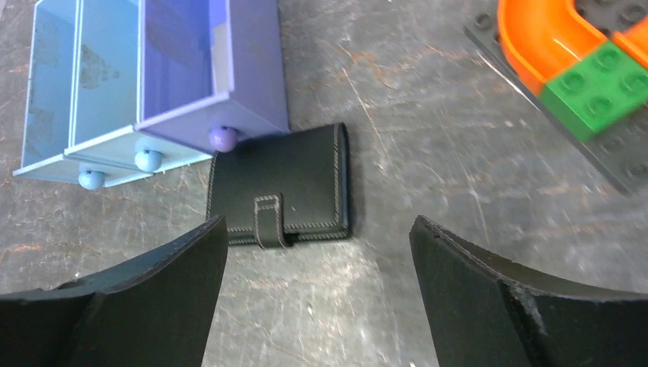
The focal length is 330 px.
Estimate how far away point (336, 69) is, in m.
0.243
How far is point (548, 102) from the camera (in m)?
0.169
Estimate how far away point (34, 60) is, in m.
0.298
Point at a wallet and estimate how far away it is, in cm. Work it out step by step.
Pixel: (277, 191)
Edge pixels: (271, 137), (288, 246)
Size in the image = √((288 - 271)² + (246 - 137)²) = 110 px
Actual size ≈ 7.7 cm
Distance from the camera = focal length · actual size / size in the image = 330 · 7.7 / 110 = 23.1 cm
